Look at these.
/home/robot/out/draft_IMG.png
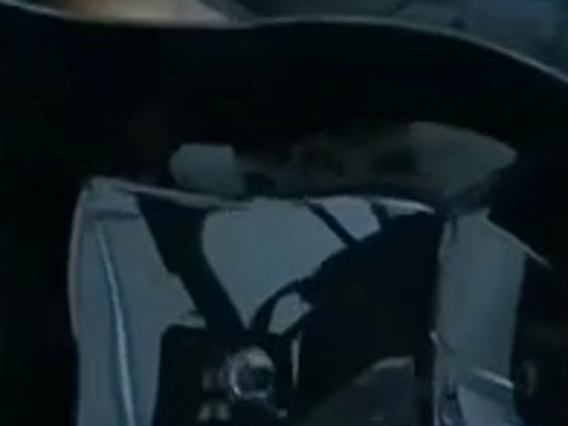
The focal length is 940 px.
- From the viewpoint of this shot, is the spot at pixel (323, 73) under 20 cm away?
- yes
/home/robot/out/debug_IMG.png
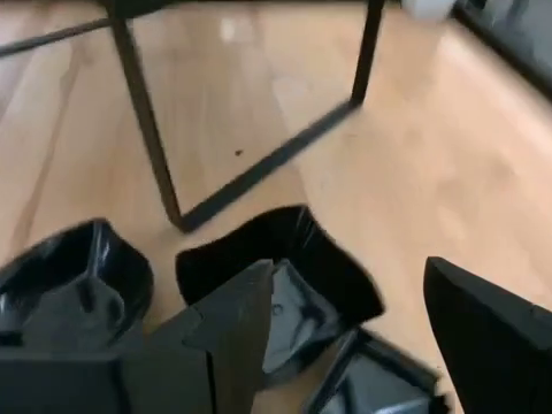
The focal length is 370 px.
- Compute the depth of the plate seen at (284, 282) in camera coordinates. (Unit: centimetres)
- The camera is separated from the plate seen at (284, 282) by 21.3 cm.
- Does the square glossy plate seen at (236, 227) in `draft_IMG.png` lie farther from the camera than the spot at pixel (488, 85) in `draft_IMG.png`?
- yes
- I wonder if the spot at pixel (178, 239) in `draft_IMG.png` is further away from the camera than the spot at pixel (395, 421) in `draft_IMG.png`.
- yes
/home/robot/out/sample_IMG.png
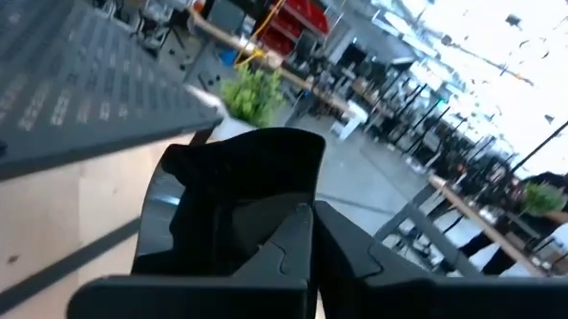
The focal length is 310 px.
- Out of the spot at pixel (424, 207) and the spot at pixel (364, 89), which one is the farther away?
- Out of the spot at pixel (424, 207) and the spot at pixel (364, 89), the one further from the camera is the spot at pixel (364, 89).
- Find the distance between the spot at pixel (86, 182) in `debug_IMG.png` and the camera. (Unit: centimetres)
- The estimated depth of the spot at pixel (86, 182) in `debug_IMG.png` from the camera is 28.4 cm.
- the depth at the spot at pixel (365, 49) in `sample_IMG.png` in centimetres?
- The photo places the spot at pixel (365, 49) in `sample_IMG.png` at a depth of 475.8 cm.
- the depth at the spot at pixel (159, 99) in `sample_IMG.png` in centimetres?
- The distance from the camera to the spot at pixel (159, 99) in `sample_IMG.png` is 24.7 cm.
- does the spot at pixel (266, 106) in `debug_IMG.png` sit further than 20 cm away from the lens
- yes
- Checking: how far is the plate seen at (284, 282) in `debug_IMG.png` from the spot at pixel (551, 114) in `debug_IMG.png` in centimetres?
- Measured point to point, the plate seen at (284, 282) in `debug_IMG.png` and the spot at pixel (551, 114) in `debug_IMG.png` are 35.5 cm apart.
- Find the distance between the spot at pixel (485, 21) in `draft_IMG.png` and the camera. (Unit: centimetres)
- The distance from the camera to the spot at pixel (485, 21) in `draft_IMG.png` is 10.7 cm.
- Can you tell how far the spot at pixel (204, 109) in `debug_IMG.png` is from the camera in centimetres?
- The spot at pixel (204, 109) in `debug_IMG.png` appears at a camera distance of 35.1 cm.
